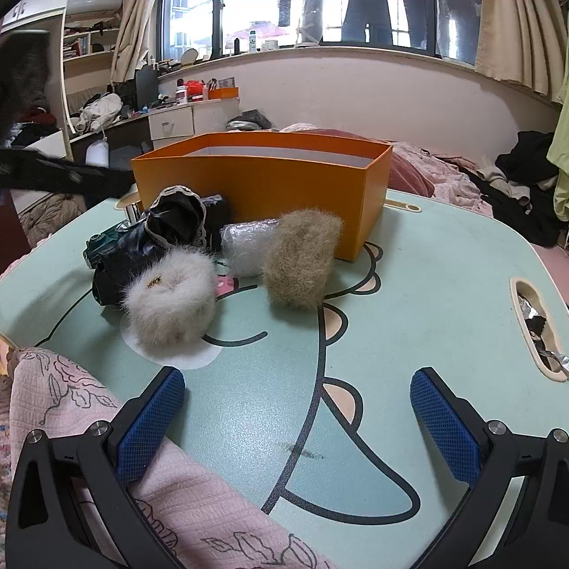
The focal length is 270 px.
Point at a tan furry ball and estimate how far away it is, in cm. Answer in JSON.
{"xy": [298, 263], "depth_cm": 13.3}
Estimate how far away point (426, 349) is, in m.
0.132
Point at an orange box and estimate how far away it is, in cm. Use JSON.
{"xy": [267, 174], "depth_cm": 16.9}
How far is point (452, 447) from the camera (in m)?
0.067
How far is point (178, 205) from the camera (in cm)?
15.8
